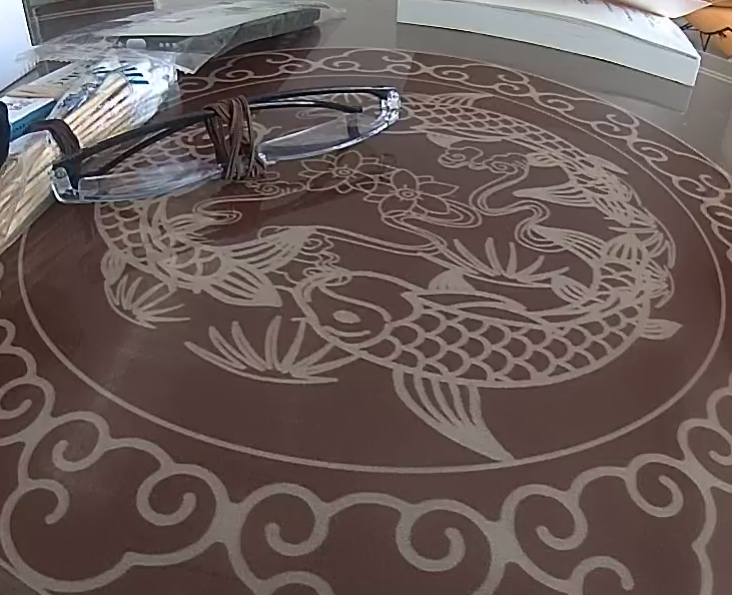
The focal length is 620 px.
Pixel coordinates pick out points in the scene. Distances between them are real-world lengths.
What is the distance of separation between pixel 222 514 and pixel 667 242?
0.601 feet

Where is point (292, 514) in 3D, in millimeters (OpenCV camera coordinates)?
(-16, 46, 126)

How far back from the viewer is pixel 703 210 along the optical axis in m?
0.237

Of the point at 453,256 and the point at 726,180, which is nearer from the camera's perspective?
the point at 453,256

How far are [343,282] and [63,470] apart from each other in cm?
9.5

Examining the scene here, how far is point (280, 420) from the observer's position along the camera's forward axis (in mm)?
145

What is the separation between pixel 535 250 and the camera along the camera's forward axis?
202 mm

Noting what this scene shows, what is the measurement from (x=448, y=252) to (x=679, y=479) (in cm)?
9.9

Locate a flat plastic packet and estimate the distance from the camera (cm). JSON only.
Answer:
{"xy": [211, 23], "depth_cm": 29.3}

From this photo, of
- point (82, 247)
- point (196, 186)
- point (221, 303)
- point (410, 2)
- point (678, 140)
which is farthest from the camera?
point (410, 2)

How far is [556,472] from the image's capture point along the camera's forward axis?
0.136 meters

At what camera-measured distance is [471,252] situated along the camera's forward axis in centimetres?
19.8

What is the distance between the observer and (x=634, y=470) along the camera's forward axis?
0.137 m

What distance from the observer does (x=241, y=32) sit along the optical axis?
0.293 m

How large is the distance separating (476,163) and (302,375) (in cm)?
13.2

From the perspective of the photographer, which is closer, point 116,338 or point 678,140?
point 116,338

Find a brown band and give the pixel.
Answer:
(231, 138)

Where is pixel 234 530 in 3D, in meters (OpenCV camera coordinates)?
(-0.028, 0.049, 0.122)

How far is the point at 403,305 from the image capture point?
0.178 m
